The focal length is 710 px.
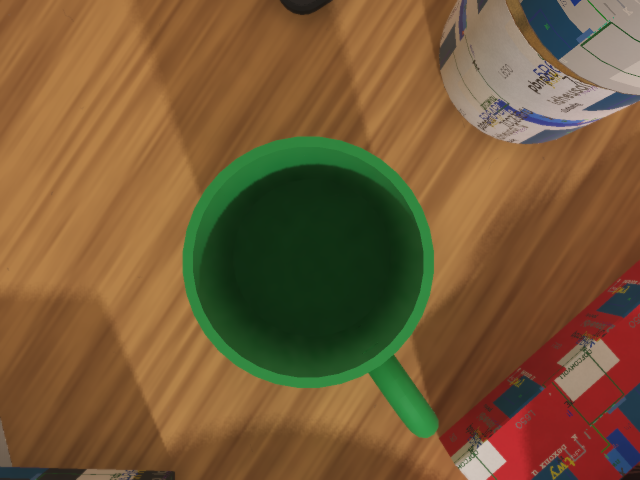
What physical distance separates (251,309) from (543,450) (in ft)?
0.415

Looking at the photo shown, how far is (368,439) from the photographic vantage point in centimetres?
30.4

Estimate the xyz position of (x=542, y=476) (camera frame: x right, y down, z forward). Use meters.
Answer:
(0.083, 0.088, 0.265)

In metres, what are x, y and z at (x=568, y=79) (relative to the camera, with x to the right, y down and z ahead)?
(0.071, -0.046, 0.203)

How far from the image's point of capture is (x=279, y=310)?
0.301 m

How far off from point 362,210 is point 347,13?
0.280 feet

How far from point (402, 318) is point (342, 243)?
0.294 ft

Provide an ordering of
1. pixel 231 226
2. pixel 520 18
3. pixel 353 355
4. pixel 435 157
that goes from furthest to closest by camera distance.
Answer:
1. pixel 435 157
2. pixel 231 226
3. pixel 353 355
4. pixel 520 18

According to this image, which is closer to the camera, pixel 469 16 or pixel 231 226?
pixel 469 16

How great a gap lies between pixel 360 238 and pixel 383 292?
2.5 centimetres

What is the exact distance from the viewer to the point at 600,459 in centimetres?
26.5

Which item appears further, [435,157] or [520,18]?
[435,157]

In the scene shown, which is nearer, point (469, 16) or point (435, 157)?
point (469, 16)

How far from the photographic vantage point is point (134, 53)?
1.004 ft

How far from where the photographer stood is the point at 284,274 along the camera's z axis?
0.987ft

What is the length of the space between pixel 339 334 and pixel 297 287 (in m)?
0.027

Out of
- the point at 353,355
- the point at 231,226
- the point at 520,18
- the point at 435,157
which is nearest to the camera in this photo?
the point at 520,18

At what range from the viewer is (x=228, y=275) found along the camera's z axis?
0.917ft

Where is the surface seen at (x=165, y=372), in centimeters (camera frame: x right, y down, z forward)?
(-6.6, 5.7, 30.4)

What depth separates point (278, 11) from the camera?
0.306 metres

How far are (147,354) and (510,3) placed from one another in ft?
0.659

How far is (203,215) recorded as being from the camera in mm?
207

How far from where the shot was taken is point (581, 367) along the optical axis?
0.872ft
